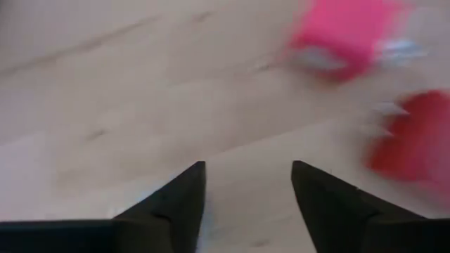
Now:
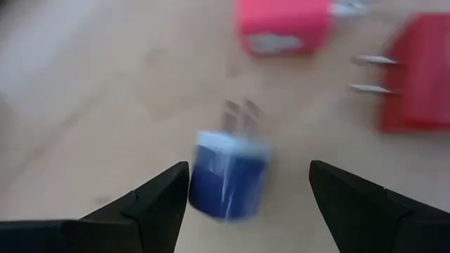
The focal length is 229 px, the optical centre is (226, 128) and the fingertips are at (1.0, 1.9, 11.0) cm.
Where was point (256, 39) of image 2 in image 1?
[307, 51]
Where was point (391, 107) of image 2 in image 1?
[389, 149]
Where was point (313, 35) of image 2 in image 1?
[355, 68]
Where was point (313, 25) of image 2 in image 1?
[359, 60]
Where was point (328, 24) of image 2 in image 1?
[372, 65]
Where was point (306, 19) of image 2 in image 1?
[358, 53]
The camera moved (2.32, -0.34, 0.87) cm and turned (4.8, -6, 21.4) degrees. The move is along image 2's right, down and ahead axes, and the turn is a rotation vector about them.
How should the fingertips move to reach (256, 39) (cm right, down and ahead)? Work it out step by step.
Same point in image 1: (307, 51)
Lens distortion: small
Corrected for the turn = (307, 51) rotated by (-4.8, 6, -21.4) degrees = (301, 41)
Disparity in x = 301 - 256 = 45 px
Pixels from centre = 301 - 226 = 75 px
Depth = (focal length × move right - pixels from centre × move ahead) / disparity = (229 × 2.32 - 75 × 0.87) / 45 = (531.28 - 65.25) / 45 = 466.03 / 45 = 10.4 cm
Right of the camera = (x - centre x) × depth / focal length = (256 - 226) × 10.4 / 229 = 1.4 cm
Down from the camera = (y - centre y) × depth / focal length = (39 - 128) × 10.4 / 229 = -4.0 cm
From the fingertips = (right, down, depth) - fingertips = (1.4, -4.0, 10.4) - (1.0, 1.9, 11.0) = (0.4, -5.9, -0.6) cm
Would the fingertips close on that exact spot? no
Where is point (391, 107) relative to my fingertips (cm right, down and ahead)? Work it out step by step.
Same point in image 1: (389, 149)
Lens distortion: small
Corrected for the turn = (389, 149) rotated by (-4.8, 6, -21.4) degrees = (427, 99)
Disparity in x = 427 - 391 = 36 px
Pixels from centre = 427 - 226 = 201 px
Depth = (focal length × move right - pixels from centre × move ahead) / disparity = (229 × 2.32 - 201 × 0.87) / 36 = (531.28 - 174.87) / 36 = 356.41 / 36 = 9.9 cm
Right of the camera = (x - centre x) × depth / focal length = (391 - 226) × 9.9 / 229 = 7.1 cm
Down from the camera = (y - centre y) × depth / focal length = (107 - 128) × 9.9 / 229 = -0.9 cm
From the fingertips = (right, down, depth) - fingertips = (7.1, -0.9, 9.9) - (1.0, 1.9, 11.0) = (6.1, -2.8, -1.1) cm
Would the fingertips close on that exact spot? no
